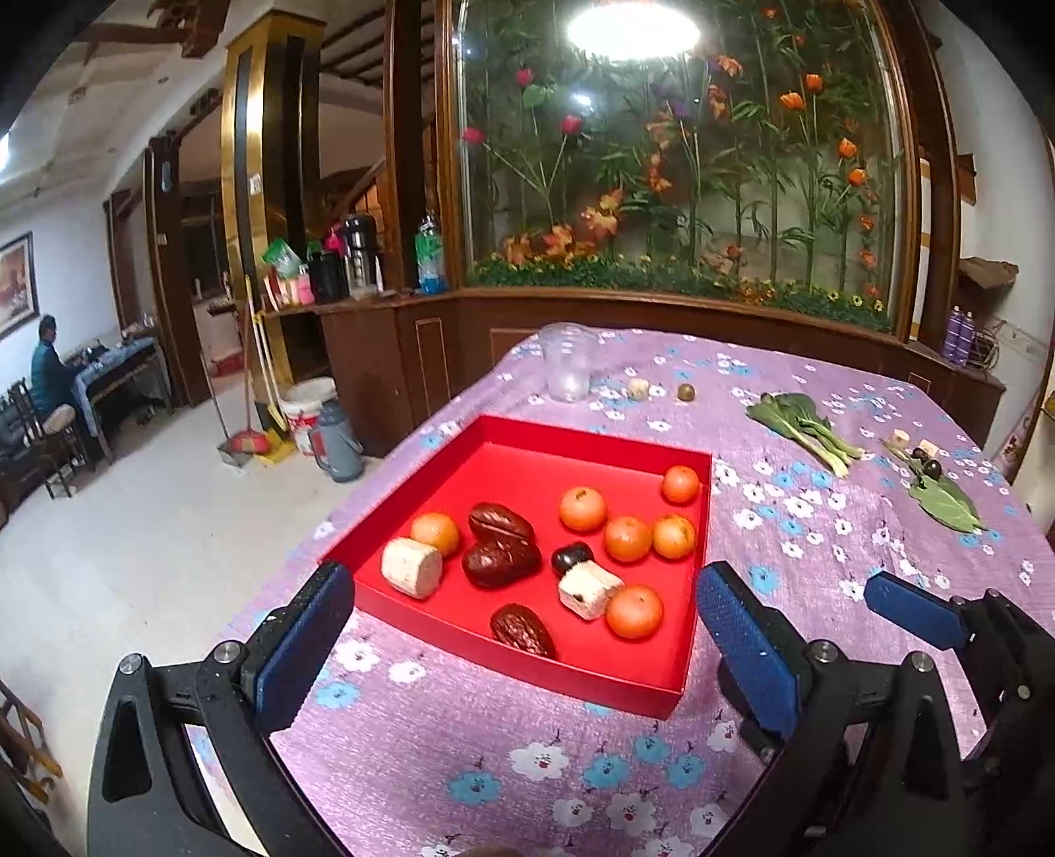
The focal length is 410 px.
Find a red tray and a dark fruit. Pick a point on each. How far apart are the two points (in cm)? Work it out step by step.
Red tray: at (527, 432), depth ≈ 40.4 cm
Dark fruit: at (571, 559), depth ≈ 25.7 cm
Offset in the image plane ≈ 9.2 cm
Depth offset = 40.4 − 25.7 = 14.7 cm
Straight-line distance = √(offset in the image plane² + depth offset²) = √(9.2² + 14.7²) = 17.3 cm
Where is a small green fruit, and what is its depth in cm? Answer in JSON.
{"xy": [686, 391], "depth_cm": 50.8}
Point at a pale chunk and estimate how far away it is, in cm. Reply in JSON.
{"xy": [636, 388], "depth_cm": 51.0}
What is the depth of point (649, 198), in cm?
118.2
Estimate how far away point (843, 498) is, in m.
0.30
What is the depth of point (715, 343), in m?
0.71
